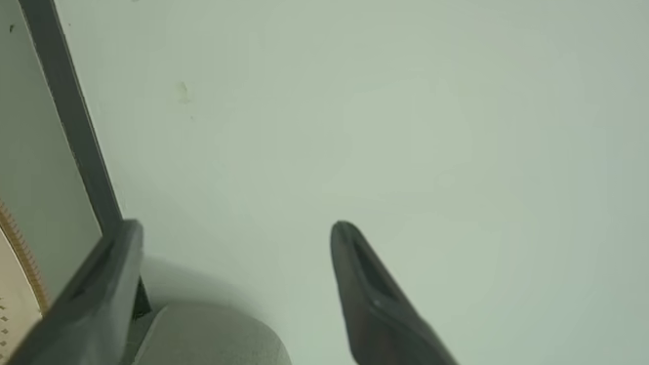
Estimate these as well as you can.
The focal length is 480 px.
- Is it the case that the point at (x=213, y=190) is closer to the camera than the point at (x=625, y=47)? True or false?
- false
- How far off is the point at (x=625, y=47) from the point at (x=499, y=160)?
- 17.7 centimeters
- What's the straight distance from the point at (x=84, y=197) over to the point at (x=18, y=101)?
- 20.3 centimeters
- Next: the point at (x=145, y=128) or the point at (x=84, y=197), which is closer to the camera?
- the point at (x=145, y=128)
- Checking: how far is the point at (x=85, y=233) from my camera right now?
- 74.4 centimeters
